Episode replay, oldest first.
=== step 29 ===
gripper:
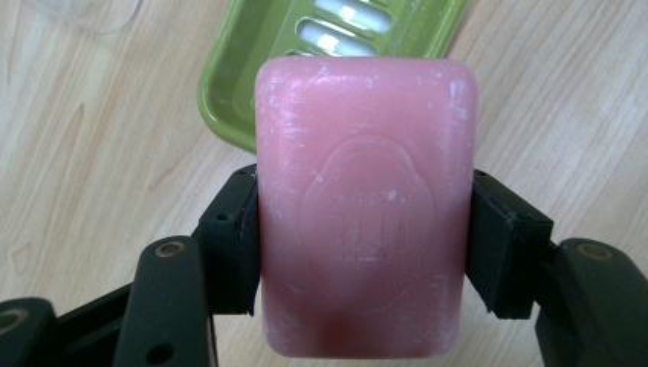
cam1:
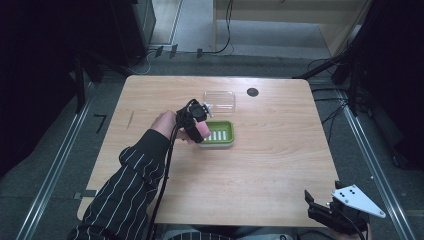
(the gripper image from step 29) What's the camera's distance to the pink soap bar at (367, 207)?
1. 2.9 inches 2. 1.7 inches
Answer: 1
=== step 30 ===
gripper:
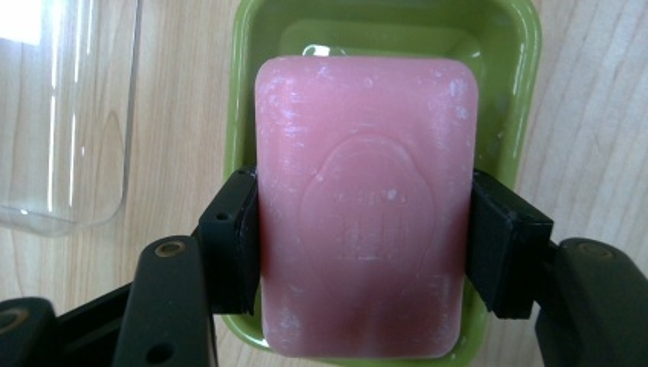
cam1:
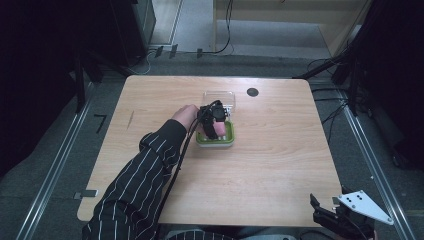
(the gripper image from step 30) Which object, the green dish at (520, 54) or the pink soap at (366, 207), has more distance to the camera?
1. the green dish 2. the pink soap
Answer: 1
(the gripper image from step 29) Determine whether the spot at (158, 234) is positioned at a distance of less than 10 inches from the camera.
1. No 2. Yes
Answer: 2
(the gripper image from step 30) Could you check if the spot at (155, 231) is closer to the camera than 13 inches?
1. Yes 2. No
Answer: 1
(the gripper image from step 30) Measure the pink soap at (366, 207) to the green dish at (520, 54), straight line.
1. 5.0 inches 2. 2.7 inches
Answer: 2
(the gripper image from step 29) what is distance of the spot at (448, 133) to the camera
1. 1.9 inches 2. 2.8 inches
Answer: 2
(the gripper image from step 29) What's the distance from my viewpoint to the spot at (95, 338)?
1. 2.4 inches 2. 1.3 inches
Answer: 1
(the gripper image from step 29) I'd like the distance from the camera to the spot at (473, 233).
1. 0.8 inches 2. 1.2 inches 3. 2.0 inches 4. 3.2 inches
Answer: 4
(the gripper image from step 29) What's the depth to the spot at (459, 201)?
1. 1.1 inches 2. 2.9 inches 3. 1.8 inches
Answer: 2
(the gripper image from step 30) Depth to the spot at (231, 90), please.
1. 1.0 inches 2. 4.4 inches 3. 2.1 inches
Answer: 2
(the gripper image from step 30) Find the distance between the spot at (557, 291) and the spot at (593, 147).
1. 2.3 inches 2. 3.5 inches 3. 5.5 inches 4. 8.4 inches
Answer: 2
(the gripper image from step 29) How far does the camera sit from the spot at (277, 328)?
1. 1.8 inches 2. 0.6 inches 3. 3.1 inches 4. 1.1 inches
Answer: 3
